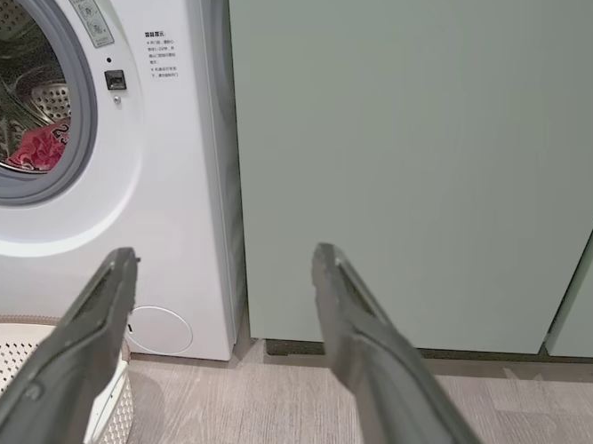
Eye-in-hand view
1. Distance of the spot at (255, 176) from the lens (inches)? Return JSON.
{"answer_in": 20.2}
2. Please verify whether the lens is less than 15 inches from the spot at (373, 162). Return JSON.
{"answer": false}
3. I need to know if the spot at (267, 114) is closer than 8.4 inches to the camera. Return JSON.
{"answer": false}
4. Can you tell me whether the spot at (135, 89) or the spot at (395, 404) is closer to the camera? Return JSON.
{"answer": "spot at (395, 404)"}
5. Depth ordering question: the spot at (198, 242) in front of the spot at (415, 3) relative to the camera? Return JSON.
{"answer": false}
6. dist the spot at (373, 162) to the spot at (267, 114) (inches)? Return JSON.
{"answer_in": 5.2}
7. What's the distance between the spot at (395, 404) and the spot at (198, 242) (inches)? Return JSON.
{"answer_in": 20.2}
